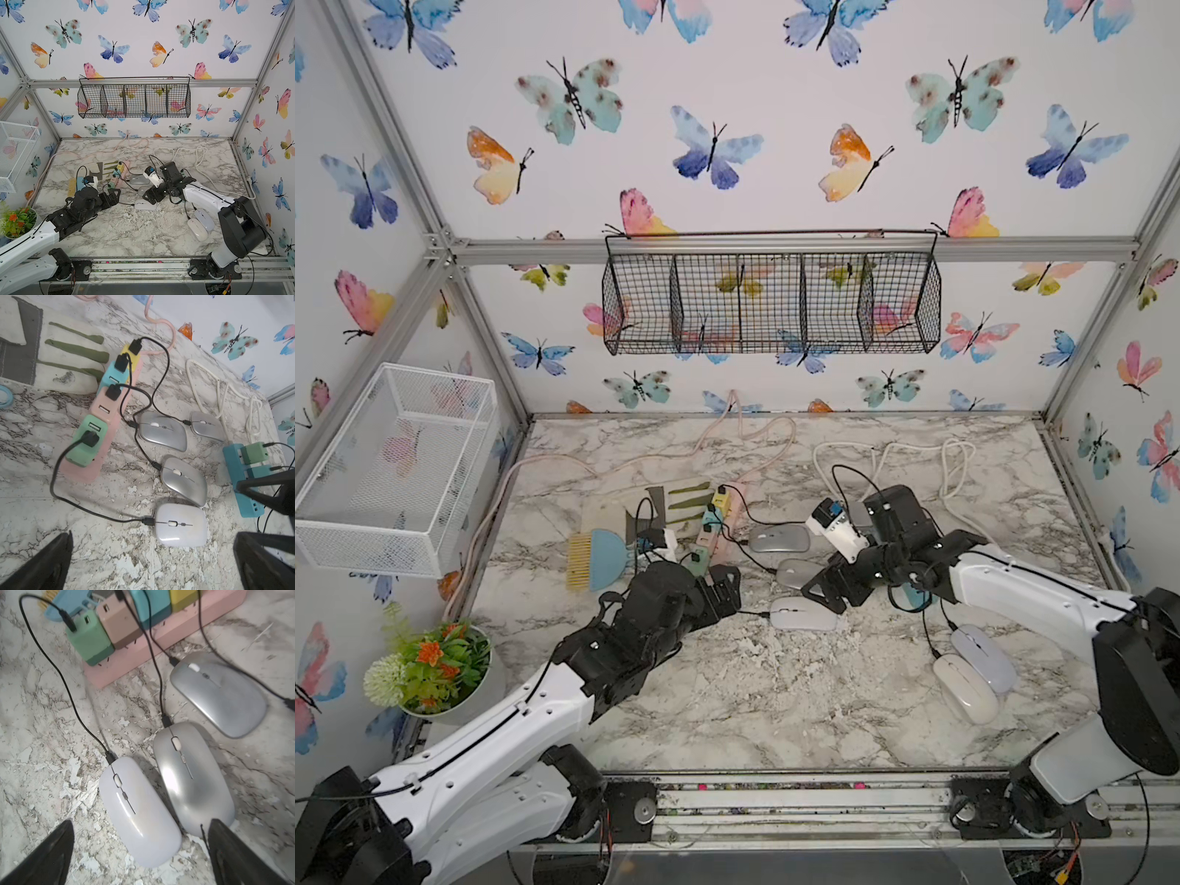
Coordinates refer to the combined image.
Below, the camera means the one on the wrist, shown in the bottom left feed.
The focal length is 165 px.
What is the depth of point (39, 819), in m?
0.23
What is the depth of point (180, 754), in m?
0.17
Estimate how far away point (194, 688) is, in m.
0.18
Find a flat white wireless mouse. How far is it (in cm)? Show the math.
Pixel: (139, 811)
Edge pixels: (114, 827), (160, 798)
Size in pixels = sqrt((160 - 114)^2 + (827 - 798)^2) = 54 px
Physical size: about 5.5 cm
Depth = focal length * physical size / size in pixels = 165 * 5.5 / 54 = 16.8 cm
